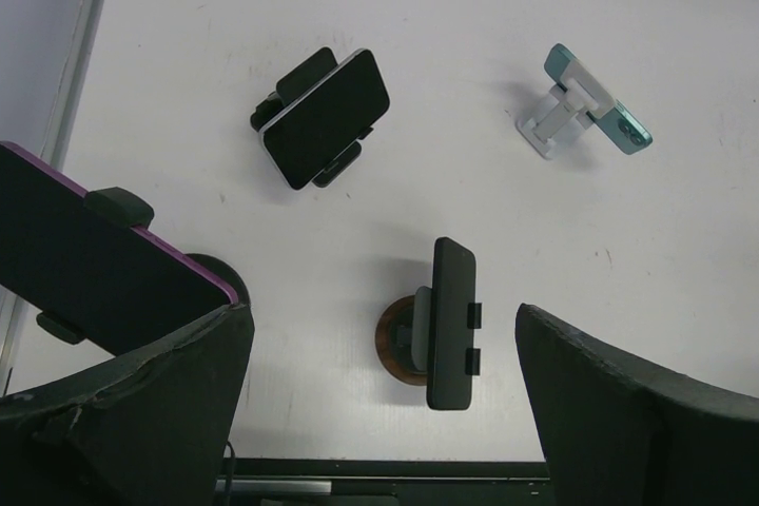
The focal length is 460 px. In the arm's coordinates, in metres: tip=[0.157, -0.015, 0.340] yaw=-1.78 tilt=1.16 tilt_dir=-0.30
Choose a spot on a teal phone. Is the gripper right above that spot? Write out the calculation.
Teal phone: at (618, 123)
Going straight down, the gripper lands at: (322, 362)
Gap right in the image ≈ 0.295 m
Gap up in the image ≈ 0.246 m
Image right, in the arm's axes = (cos(yaw), sin(yaw)) = (cos(-1.78), sin(-1.78)) = (-0.208, -0.978)
Image up, in the arm's axes = (-sin(yaw), cos(yaw)) = (0.978, -0.208)
Move = gap right * image right + gap up * image up = 0.295 * (-0.208, -0.978) + 0.246 * (0.978, -0.208) = (0.179, -0.340) m
New position = tip + move = (0.157, -0.015) + (0.179, -0.340) = (0.336, -0.355) m
Distance to move = sqrt(0.179^2 + (-0.340)^2) = 0.384 m
Lined up (within 0.02 m)? 0.384 >= 0.02, so no
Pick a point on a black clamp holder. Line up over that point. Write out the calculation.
Black clamp holder: at (428, 324)
Going straight down, the gripper lands at: (322, 362)
Gap right in the image ≈ 0.079 m
Gap up in the image ≈ 0.027 m
Image right, in the arm's axes = (cos(yaw), sin(yaw)) = (cos(-1.78), sin(-1.78)) = (-0.208, -0.978)
Image up, in the arm's axes = (-sin(yaw), cos(yaw)) = (0.978, -0.208)
Move = gap right * image right + gap up * image up = 0.079 * (-0.208, -0.978) + 0.027 * (0.978, -0.208) = (0.010, -0.083) m
New position = tip + move = (0.157, -0.015) + (0.010, -0.083) = (0.167, -0.098) m
Distance to move = sqrt(0.010^2 + (-0.083)^2) = 0.084 m
Lined up already (within 0.02 m)? 0.084 >= 0.02, so no
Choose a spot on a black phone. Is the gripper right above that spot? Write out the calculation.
Black phone: at (96, 271)
Going straight down, the gripper lands at: (322, 362)
Gap right in the image ≈ -0.131 m
Gap up in the image ≈ 0.034 m
Image right, in the arm's axes = (cos(yaw), sin(yaw)) = (cos(-1.78), sin(-1.78)) = (-0.208, -0.978)
Image up, in the arm's axes = (-sin(yaw), cos(yaw)) = (0.978, -0.208)
Move = gap right * image right + gap up * image up = -0.131 * (-0.208, -0.978) + 0.034 * (0.978, -0.208) = (0.061, 0.121) m
New position = tip + move = (0.157, -0.015) + (0.061, 0.121) = (0.218, 0.106) m
Distance to move = sqrt(0.061^2 + 0.121^2) = 0.136 m
Lined up (within 0.02 m)? 0.136 >= 0.02, so no
